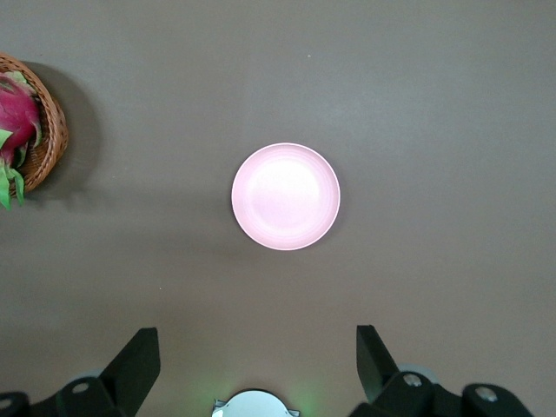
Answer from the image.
<question>Teleop here, how wide is the pink plate so I can set the jaws? (in metres) Round it.</question>
<answer>0.20</answer>
<question>Tell me the distance from the viewpoint to the pink plate. (in metres) Round it.</question>
<answer>0.62</answer>
